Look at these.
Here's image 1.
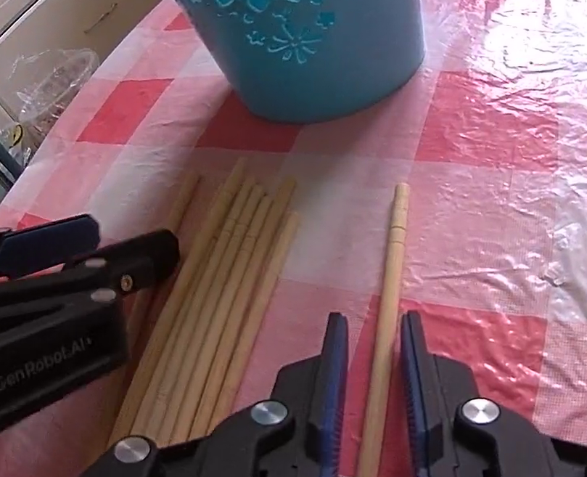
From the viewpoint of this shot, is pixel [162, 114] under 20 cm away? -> no
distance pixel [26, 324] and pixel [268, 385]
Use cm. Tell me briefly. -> Best guess: 7.6 cm.
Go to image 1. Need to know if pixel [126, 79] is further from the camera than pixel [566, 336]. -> yes
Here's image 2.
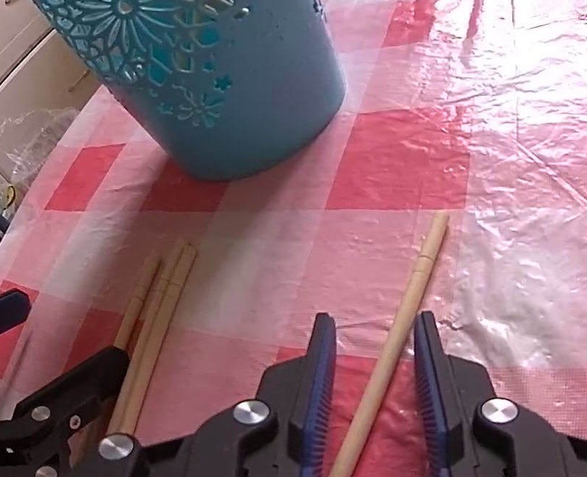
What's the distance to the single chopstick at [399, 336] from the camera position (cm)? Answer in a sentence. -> That's 13.0 cm.
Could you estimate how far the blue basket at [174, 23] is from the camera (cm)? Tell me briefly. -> Roughly 14.1 cm.
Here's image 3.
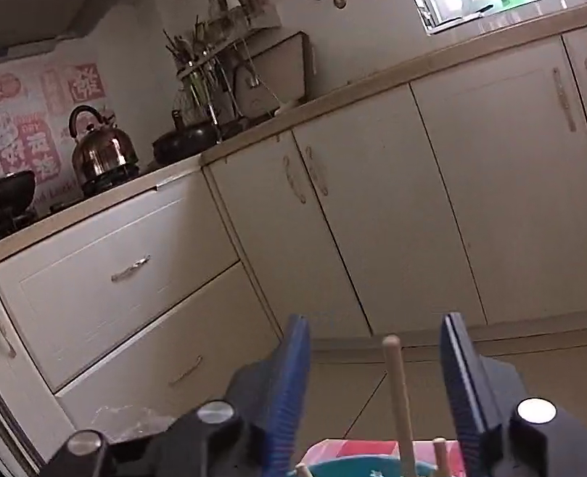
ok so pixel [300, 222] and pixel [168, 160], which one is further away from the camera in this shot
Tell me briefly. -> Pixel [168, 160], I'd say.
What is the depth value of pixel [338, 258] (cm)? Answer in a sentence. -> That's 130.7 cm.
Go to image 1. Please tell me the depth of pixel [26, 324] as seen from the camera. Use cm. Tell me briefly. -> About 8.8 cm.
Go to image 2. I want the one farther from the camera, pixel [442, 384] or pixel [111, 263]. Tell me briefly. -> pixel [111, 263]
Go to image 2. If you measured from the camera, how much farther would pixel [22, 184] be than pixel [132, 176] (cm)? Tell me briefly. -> 58.5 cm more distance.
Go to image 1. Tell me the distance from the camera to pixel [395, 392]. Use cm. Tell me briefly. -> Somewhere near 12.0 cm.
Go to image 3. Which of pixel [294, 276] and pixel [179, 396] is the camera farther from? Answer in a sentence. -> Pixel [294, 276] is the farther one.
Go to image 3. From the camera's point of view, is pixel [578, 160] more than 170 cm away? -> no
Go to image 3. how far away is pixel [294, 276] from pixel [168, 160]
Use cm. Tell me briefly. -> 63.8 cm
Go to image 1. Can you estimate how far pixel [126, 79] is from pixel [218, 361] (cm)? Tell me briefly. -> roughly 22.8 cm
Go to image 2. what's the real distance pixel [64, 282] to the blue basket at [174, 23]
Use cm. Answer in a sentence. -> It comes to 15.4 cm.
